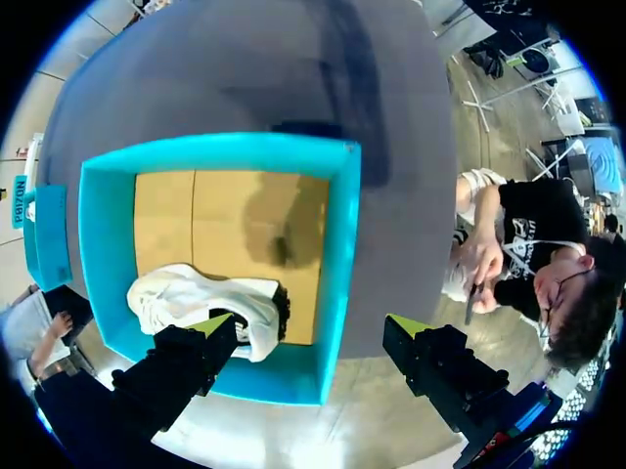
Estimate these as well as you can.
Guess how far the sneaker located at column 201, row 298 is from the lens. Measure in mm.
It's 225mm away.
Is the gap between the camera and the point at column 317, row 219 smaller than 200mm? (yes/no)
No
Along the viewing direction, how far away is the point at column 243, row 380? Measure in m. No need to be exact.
About 0.22m.
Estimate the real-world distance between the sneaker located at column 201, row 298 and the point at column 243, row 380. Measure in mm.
Just about 125mm.
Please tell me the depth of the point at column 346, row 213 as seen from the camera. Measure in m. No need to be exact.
I'd estimate 0.17m.
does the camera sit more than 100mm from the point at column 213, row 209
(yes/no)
Yes
